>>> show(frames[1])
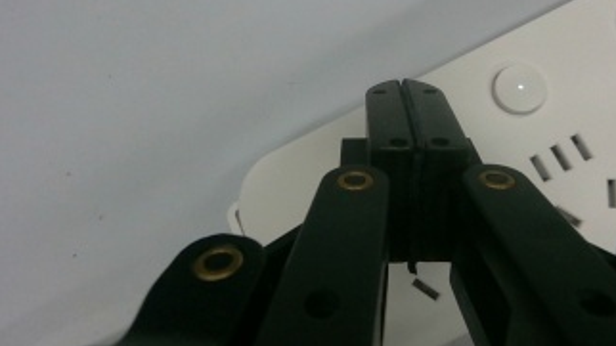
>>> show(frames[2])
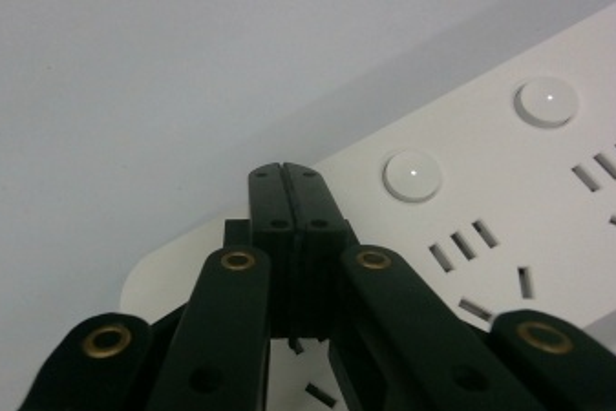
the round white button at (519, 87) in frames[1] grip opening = 1.5 centimetres
